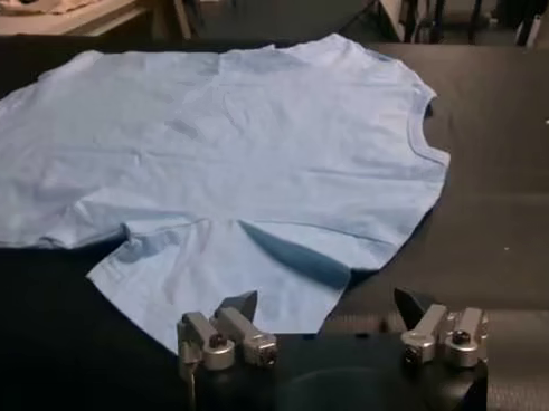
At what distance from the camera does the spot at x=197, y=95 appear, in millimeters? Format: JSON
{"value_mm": 489}
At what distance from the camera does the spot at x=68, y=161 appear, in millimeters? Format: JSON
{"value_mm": 391}
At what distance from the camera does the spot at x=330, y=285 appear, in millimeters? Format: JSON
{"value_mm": 249}
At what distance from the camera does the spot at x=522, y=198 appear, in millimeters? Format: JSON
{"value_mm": 297}
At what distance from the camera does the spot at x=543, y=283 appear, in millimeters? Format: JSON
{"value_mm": 232}
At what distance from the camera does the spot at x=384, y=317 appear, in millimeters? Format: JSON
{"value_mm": 228}
